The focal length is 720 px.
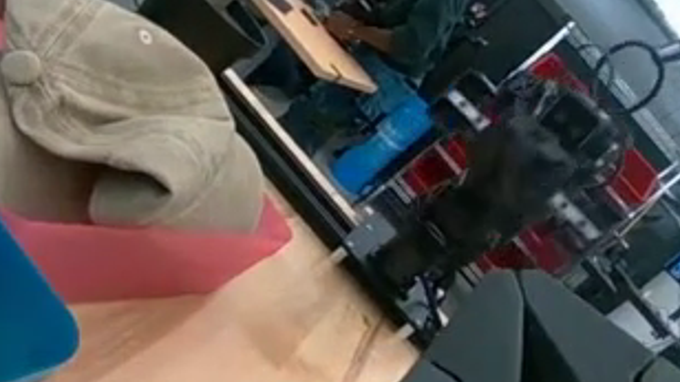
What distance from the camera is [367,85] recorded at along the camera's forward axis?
2484 millimetres

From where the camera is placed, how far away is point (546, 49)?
448.9 centimetres

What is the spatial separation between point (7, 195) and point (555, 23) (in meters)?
4.55

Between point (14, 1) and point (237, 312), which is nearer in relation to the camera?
point (14, 1)

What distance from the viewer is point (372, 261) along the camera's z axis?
0.79 m

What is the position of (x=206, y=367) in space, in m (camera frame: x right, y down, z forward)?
(-0.078, 0.107, 0.451)

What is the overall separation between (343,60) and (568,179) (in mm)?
1916

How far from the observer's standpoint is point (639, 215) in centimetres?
397.0

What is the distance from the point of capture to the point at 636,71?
4.37 metres

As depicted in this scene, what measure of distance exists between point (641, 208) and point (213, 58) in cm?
373.0

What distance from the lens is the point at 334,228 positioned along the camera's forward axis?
791 millimetres

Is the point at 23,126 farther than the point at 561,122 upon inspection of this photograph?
No

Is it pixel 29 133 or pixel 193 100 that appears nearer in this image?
pixel 29 133

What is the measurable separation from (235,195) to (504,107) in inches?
9.62

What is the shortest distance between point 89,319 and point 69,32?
147 mm

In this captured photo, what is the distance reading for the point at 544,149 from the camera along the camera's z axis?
52.8 centimetres

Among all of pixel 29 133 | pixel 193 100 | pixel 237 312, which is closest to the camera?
pixel 29 133

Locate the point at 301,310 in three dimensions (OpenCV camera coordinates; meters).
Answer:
(-0.030, 0.101, 0.620)

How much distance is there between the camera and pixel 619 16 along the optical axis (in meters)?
4.41

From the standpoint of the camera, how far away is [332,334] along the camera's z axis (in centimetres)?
63.5

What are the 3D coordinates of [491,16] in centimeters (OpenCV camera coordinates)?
(99.8, -114.9, 459.7)

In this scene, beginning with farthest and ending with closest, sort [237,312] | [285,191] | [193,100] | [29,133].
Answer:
[285,191] > [237,312] > [193,100] > [29,133]

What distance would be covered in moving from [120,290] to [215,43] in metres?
0.36
